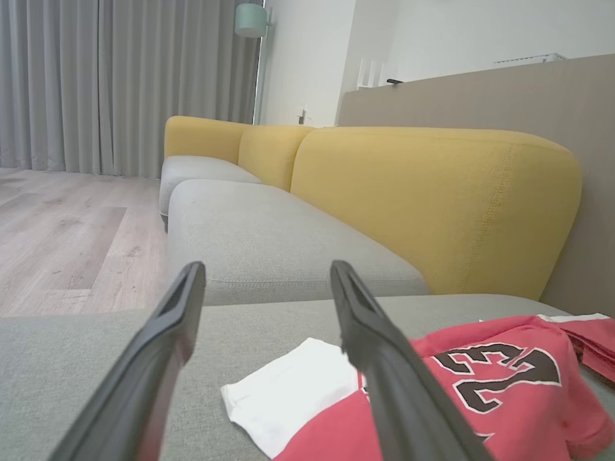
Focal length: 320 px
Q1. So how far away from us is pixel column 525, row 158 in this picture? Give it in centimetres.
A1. 72.2 centimetres from the camera.

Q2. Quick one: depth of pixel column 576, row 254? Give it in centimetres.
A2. Looks like 84.5 centimetres.

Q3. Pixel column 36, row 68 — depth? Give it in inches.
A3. 100.5 inches.

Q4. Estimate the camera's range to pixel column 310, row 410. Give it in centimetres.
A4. The camera is 24.4 centimetres from pixel column 310, row 410.

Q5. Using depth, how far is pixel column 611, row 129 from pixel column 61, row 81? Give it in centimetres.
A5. Best guess: 366.4 centimetres.

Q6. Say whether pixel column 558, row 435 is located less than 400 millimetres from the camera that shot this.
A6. yes

